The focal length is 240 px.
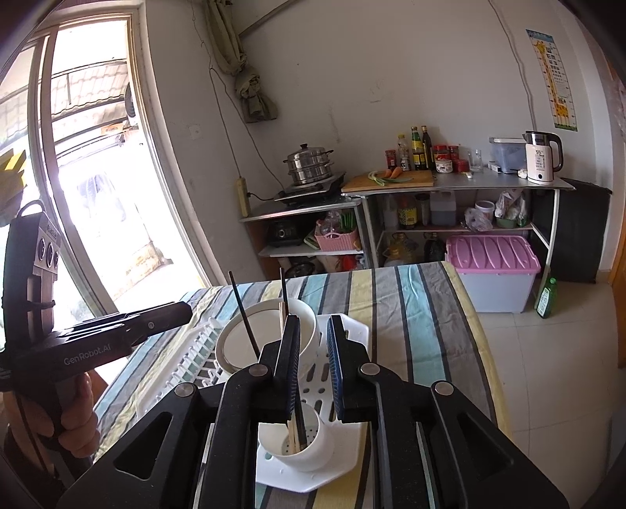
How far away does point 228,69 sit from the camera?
112.0 cm

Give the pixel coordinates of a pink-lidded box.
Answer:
[493,255]

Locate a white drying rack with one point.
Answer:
(352, 333)

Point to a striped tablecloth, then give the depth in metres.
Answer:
[411,305], 0.395 metres

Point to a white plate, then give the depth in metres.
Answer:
(235, 345), 0.332 metres

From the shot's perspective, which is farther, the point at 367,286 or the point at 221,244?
the point at 221,244

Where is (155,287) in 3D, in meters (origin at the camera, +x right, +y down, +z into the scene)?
(-2.050, 0.321, 2.689)

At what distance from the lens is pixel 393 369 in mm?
300

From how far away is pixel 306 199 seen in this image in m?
1.213

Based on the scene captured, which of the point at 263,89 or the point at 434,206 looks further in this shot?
the point at 263,89

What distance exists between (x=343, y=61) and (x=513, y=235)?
146.9 cm

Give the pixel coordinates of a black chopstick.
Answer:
(285, 292)

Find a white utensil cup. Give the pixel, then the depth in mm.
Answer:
(304, 454), 171 mm

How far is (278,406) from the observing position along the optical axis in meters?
0.066

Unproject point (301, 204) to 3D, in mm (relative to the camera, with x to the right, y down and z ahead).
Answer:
(-53, -304, 1237)

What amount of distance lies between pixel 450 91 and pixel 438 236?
901mm

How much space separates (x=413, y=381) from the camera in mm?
271

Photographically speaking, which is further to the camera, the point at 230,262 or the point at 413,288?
the point at 230,262

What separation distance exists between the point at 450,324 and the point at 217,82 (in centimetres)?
166.1

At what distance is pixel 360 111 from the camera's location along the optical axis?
1.233 meters

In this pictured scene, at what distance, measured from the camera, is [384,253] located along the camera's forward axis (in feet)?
4.457

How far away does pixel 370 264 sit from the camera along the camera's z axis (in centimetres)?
127.4

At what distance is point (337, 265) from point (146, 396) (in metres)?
1.403
